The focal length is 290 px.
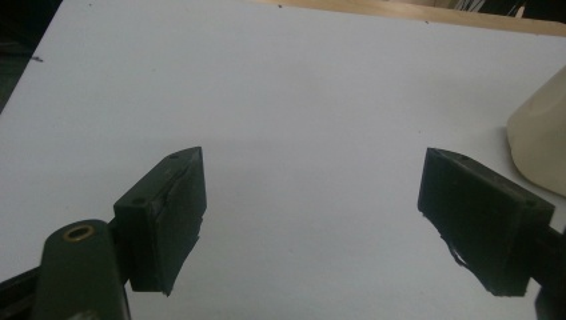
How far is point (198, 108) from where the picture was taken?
209 millimetres

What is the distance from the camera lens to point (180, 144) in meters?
0.19

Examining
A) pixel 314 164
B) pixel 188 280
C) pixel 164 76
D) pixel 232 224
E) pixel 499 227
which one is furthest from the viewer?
pixel 164 76

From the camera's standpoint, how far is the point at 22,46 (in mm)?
1285

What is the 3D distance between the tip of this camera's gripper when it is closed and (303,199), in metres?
0.07

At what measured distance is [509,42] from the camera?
397 millimetres

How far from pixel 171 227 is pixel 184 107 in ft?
0.49

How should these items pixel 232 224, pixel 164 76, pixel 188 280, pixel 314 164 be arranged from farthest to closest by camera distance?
1. pixel 164 76
2. pixel 314 164
3. pixel 232 224
4. pixel 188 280

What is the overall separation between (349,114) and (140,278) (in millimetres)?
201

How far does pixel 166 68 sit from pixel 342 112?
0.14m

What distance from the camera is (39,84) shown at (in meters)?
0.19

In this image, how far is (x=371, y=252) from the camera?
6.53 inches

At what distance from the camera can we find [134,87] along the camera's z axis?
0.688 feet

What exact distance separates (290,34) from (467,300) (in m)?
0.27

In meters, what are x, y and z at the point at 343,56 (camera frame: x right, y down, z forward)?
(0.061, -0.104, 0.289)

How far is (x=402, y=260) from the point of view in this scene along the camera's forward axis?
6.55 inches

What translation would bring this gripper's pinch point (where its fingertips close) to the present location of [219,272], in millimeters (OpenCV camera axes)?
(-41, 54, 31)

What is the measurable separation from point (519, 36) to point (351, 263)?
46.4cm

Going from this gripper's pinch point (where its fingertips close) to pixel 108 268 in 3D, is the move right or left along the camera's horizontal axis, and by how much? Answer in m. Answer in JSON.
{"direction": "left", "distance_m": 0.042}

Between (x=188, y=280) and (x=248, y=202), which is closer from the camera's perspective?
(x=188, y=280)

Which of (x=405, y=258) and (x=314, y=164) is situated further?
(x=314, y=164)

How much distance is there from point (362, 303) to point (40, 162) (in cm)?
19.1

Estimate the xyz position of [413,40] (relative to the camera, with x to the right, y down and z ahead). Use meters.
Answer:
(0.154, -0.142, 0.341)

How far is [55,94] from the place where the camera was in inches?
7.55

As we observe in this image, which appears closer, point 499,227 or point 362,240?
point 499,227

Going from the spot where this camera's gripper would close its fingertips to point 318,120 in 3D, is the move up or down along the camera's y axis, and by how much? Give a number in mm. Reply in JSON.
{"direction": "up", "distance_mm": 33}

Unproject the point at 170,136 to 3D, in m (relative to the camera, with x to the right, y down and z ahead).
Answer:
(-0.074, -0.015, 0.189)
